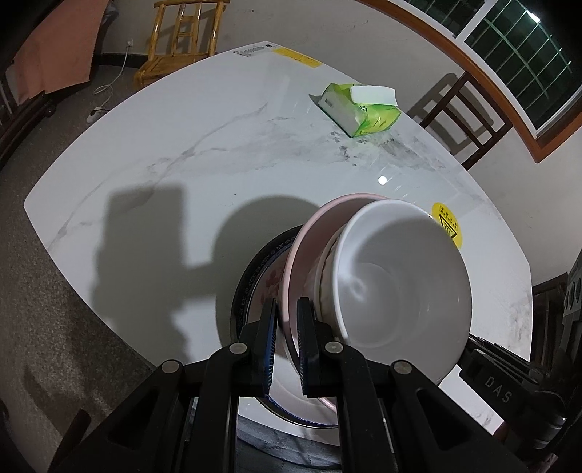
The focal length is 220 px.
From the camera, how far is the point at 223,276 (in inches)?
7.83

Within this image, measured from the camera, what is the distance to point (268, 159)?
264mm

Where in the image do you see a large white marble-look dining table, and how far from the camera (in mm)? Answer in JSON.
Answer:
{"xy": [189, 152], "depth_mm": 236}

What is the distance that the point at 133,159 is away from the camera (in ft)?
0.691

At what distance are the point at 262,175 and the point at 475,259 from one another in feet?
1.434

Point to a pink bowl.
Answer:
(309,236)

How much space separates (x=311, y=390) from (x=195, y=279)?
0.158m

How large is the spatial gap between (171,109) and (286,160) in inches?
7.81

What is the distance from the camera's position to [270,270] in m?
0.173

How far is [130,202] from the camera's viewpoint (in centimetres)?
19.4

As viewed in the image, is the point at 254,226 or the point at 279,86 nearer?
the point at 254,226

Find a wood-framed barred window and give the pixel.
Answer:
(509, 47)

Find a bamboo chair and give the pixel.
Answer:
(181, 39)

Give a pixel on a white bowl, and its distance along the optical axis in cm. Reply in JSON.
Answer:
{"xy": [396, 277], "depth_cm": 16.2}

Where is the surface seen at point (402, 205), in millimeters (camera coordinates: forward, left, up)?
(127, -71, 27)

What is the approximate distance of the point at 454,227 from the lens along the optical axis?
346 mm

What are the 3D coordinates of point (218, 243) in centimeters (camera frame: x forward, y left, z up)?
(20.9, 6.9, 0.4)

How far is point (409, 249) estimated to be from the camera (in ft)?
0.493

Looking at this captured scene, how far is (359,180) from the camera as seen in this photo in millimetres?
299

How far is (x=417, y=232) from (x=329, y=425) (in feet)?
0.535

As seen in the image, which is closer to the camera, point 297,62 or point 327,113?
point 327,113

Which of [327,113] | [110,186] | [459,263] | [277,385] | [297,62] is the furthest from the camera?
[297,62]
